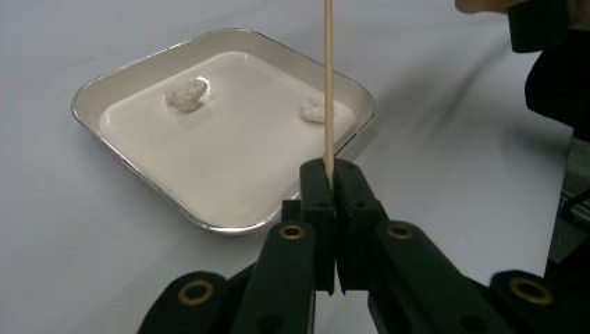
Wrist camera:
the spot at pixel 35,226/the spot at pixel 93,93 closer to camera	spot at pixel 35,226
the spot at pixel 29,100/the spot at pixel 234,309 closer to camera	spot at pixel 234,309
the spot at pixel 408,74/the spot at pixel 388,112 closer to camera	spot at pixel 388,112
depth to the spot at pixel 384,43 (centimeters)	31
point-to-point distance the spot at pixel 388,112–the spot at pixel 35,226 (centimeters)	23
